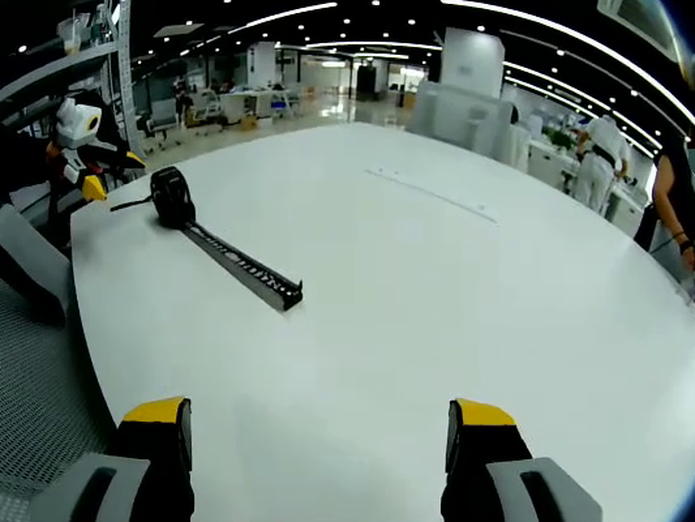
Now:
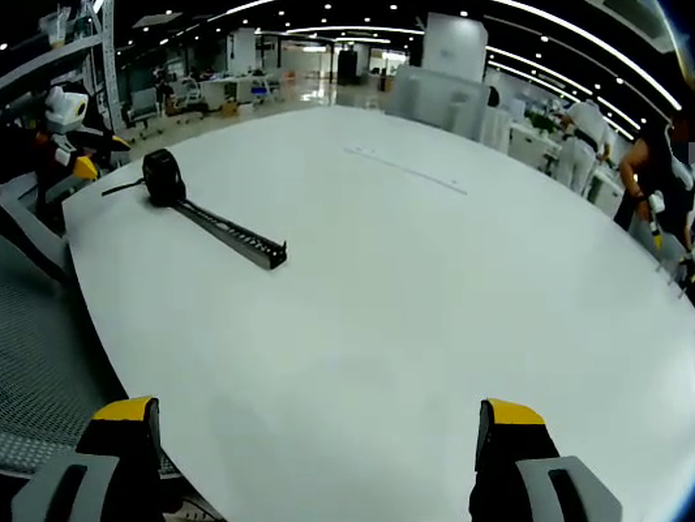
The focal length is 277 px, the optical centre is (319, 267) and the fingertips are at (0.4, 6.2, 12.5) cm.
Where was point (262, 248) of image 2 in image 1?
[275, 286]
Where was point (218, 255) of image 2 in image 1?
[227, 289]
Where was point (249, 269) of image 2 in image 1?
[261, 309]
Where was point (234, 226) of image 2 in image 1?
[244, 257]
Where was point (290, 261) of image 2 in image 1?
[305, 302]
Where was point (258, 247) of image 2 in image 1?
[271, 284]
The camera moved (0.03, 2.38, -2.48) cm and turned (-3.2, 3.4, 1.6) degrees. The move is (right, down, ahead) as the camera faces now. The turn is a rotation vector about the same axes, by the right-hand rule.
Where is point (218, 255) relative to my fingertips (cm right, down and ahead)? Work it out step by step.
Same point in image 1: (227, 289)
Lens distortion: small
Corrected for the turn = (227, 289) rotated by (3.2, -3.4, -1.6) degrees = (209, 277)
Shift in y = 277 - 255 = 22 px
Pixels from centre = 277 - 267 = 10 px
Depth = (focal length · move down - pixels from centre · move ahead) / shift = (277 · 2.38 - 10 · (-2.48)) / 22 = (659.26 - (-24.8)) / 22 = 684.06 / 22 = 31.1 cm
Right of the camera ≈ -12.0 cm
Down from the camera ≈ -1.5 cm
From the fingertips = (right, down, depth) - fingertips = (-12.0, -1.5, 31.1) - (0.4, 6.2, 12.5) = (-12.4, -7.7, 18.6) cm
Would closing now pinch that exact spot? no
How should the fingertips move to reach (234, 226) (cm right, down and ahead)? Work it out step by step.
Same point in image 1: (244, 257)
Lens distortion: too large to triangulate
Depth ≈ 32.8 cm
Right of the camera ≈ -10.6 cm
Down from the camera ≈ -5.1 cm
From the fingertips = (right, down, depth) - fingertips = (-10.6, -5.1, 32.8) - (0.4, 6.2, 12.5) = (-11.0, -11.3, 20.3) cm
Would closing now pinch that exact spot? no
